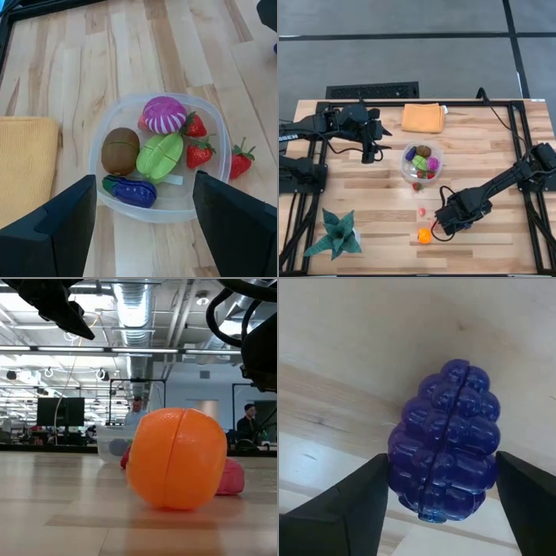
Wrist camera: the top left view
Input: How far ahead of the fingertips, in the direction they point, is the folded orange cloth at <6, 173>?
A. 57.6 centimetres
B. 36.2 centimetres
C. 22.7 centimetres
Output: C
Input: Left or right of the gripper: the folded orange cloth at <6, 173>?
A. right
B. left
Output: B
